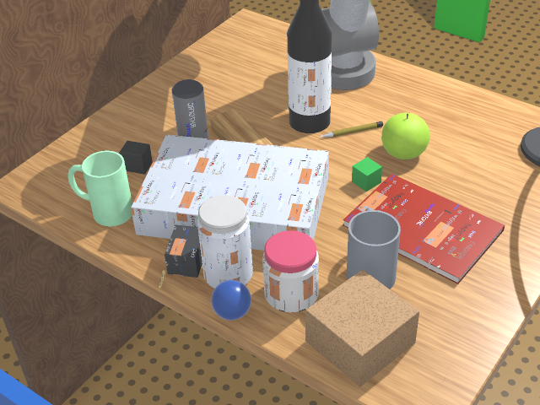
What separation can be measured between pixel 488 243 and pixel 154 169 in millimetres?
537

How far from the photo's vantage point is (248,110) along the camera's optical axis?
1578 mm

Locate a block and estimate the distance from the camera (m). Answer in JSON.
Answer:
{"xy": [366, 174], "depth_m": 1.376}

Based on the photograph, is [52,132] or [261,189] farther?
[52,132]

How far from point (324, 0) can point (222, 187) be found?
2153 millimetres

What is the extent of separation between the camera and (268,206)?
1.29 m

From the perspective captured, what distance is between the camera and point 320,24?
4.558 feet

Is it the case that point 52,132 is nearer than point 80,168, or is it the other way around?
point 80,168

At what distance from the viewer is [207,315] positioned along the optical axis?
1.21m

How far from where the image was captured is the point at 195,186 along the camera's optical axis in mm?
1330

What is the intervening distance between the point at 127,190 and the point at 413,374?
1.744 feet

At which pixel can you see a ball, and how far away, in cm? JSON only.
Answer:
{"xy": [231, 299], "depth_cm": 116.3}

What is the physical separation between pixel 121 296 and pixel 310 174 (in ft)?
2.65

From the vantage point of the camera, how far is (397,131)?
1407 mm

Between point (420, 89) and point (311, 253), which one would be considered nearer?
point (311, 253)

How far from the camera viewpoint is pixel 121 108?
1.60 m

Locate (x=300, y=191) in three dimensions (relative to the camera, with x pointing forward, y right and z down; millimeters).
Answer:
(1311, 48, -16)

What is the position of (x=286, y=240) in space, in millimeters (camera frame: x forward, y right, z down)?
(1180, 23, 53)

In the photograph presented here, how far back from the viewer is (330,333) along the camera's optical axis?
1101 millimetres
